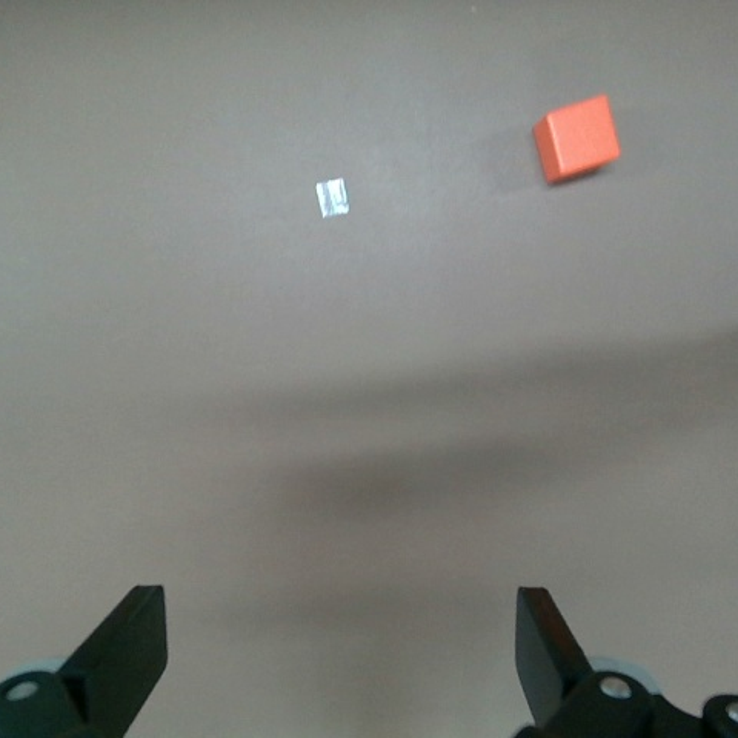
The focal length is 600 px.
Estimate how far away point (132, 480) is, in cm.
58.6
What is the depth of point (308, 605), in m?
0.604
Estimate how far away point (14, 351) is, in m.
0.567
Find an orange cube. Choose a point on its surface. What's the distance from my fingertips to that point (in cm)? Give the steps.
Where the fingertips would meet: at (342, 600), depth ~ 16.4 cm
Orange cube: at (575, 137), depth ~ 47.0 cm
Ahead = object depth - fingertip depth = 47.0 - 16.4 = 30.6 cm
Right of the fingertips ~ 16.6 cm
Down from the fingertips ~ -25.1 cm
Total distance = sqrt(ahead**2 + right**2 + down**2) = sqrt(30.6**2 + 16.6**2 + (-25.1)**2) = 42.9 cm
